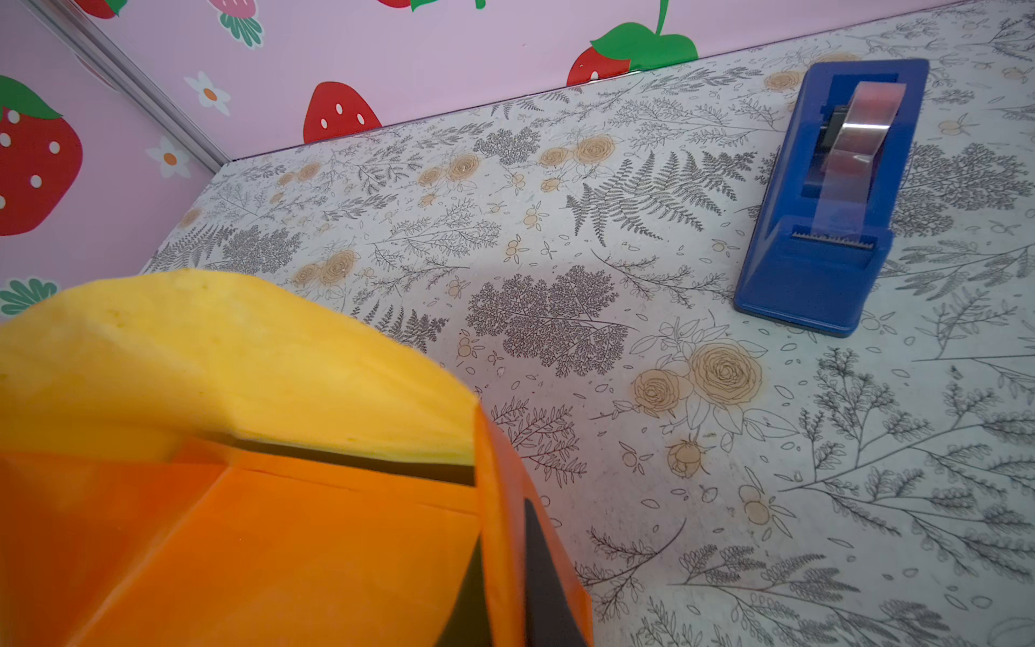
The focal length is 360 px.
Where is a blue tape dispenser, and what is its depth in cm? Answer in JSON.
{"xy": [821, 241], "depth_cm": 17.9}
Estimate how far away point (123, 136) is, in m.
0.555
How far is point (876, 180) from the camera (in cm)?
19.3
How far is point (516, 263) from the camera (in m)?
0.319
